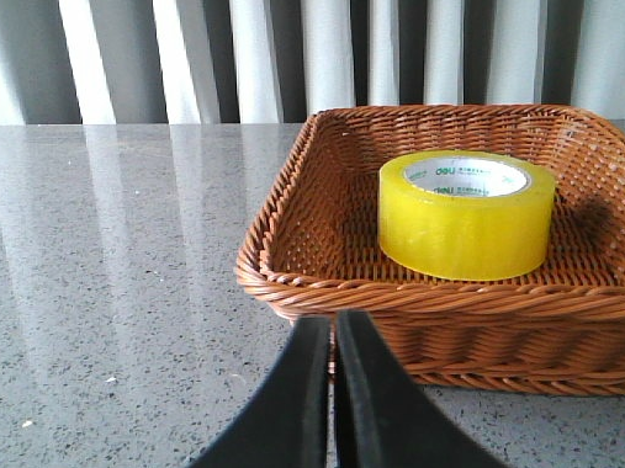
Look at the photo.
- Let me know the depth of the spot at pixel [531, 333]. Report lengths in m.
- Depth: 0.25 metres.
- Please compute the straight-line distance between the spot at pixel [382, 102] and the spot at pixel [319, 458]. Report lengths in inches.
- Straight line: 28 inches.
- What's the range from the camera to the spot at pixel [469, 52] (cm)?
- The spot at pixel [469, 52] sits about 74 centimetres away.
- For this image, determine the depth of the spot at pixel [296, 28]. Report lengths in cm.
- The camera is 76 centimetres from the spot at pixel [296, 28].
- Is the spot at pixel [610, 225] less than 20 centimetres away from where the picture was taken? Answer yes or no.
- no
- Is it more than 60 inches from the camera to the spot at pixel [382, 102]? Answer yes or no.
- no
